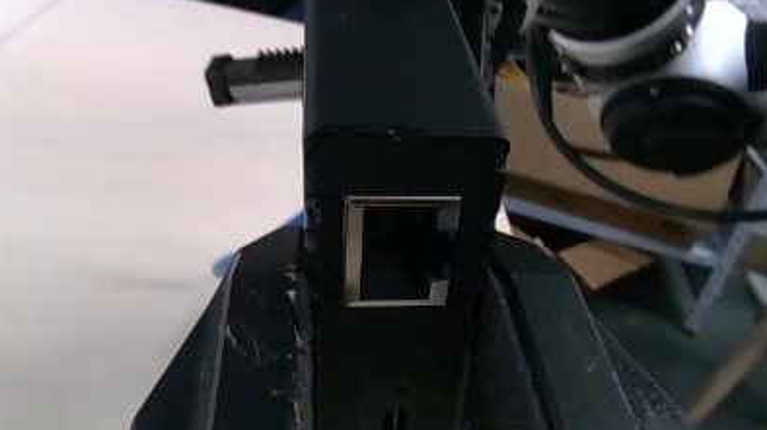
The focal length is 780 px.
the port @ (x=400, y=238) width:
1.2 cm
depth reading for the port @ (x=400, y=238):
8.4 cm
